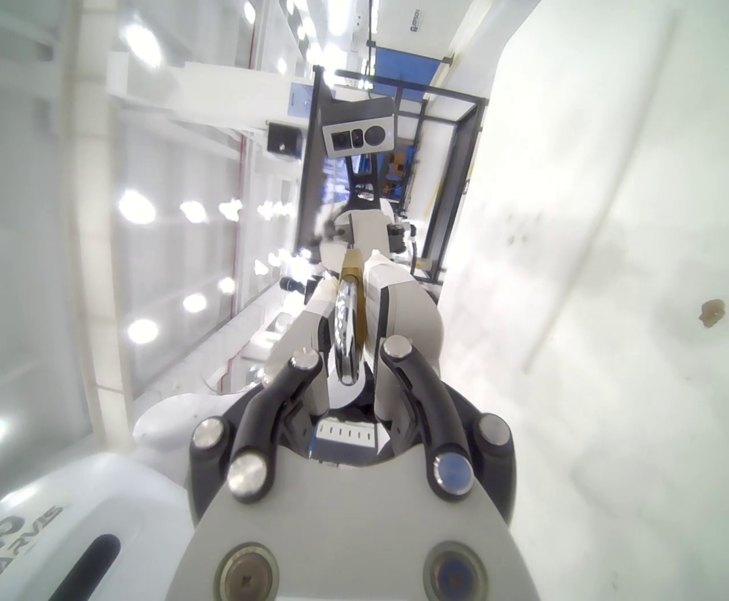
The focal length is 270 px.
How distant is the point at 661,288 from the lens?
14.9 centimetres

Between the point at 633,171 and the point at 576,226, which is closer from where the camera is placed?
the point at 633,171

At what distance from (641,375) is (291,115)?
12.614 feet

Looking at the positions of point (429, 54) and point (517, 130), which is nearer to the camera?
point (517, 130)

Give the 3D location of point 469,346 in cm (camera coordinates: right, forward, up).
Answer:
(15.1, 38.1, -8.5)

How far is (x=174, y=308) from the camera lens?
3.82 m

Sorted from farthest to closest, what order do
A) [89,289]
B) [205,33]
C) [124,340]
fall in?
[205,33]
[124,340]
[89,289]

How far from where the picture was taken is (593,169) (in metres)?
0.22

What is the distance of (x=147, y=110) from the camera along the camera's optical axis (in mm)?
2777

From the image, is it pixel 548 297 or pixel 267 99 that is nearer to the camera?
pixel 548 297

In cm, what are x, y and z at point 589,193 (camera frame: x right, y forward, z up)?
(18.8, 21.7, 7.7)

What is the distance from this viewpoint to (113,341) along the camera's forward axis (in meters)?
2.68

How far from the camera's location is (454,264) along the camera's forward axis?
1.624 feet

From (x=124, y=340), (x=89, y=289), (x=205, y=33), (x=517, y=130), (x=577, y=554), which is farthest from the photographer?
(x=205, y=33)

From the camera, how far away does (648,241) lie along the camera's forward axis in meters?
0.16

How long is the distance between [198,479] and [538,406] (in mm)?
265

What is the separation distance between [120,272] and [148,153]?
1371 millimetres

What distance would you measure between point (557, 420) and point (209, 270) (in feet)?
16.40

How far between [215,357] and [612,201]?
5236 mm

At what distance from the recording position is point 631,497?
0.14 meters

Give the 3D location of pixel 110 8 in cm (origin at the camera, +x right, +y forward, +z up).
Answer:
(-215.9, 201.1, 239.4)

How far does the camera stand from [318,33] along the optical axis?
410.5cm

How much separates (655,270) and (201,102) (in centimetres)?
403.1
